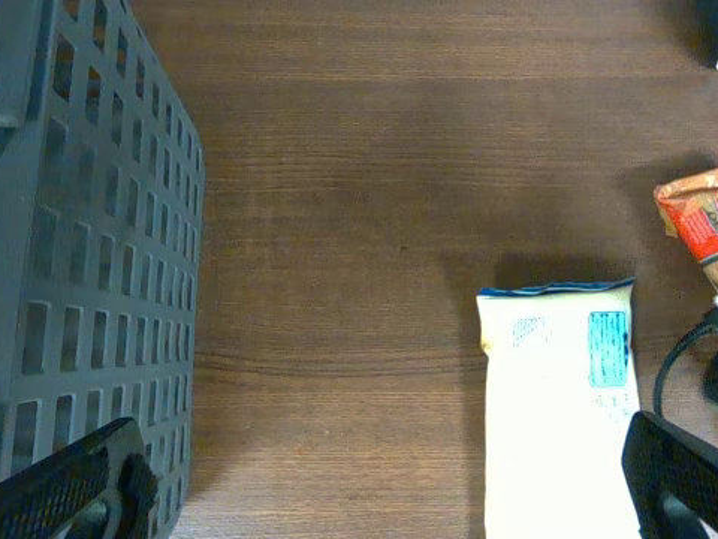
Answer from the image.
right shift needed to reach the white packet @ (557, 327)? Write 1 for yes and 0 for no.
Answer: 1
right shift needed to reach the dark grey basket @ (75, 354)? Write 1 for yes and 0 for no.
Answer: 0
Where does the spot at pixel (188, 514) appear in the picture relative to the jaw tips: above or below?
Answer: The spot at pixel (188, 514) appears below the jaw tips in the picture.
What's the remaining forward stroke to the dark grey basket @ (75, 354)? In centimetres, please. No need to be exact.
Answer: Close to 11 centimetres.
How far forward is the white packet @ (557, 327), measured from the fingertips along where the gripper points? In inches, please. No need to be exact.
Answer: Close to 10 inches.
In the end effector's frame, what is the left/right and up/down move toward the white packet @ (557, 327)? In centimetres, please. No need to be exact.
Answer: It's 13 centimetres right and 14 centimetres down in the gripper's frame.
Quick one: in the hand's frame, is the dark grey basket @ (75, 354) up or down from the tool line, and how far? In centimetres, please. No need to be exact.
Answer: Go 6 centimetres down.
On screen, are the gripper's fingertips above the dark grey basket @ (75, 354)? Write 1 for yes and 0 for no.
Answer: 0.
